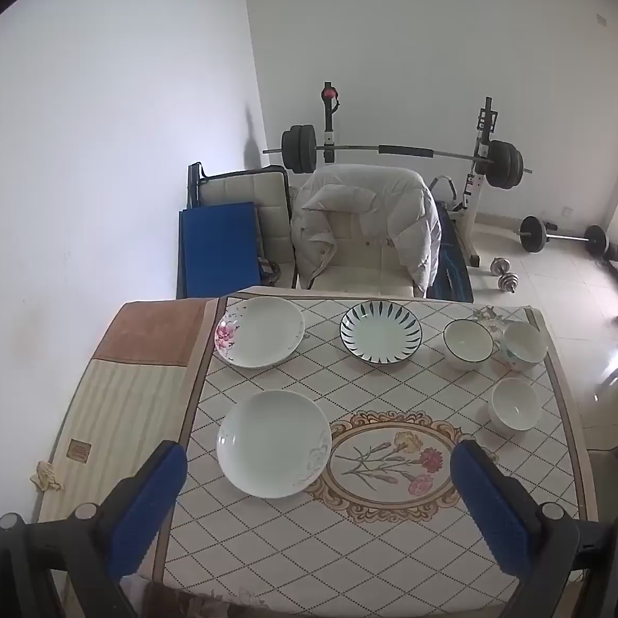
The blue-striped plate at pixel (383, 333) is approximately 187 mm in width.
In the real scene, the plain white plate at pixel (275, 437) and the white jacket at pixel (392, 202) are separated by 933 mm, point to point.
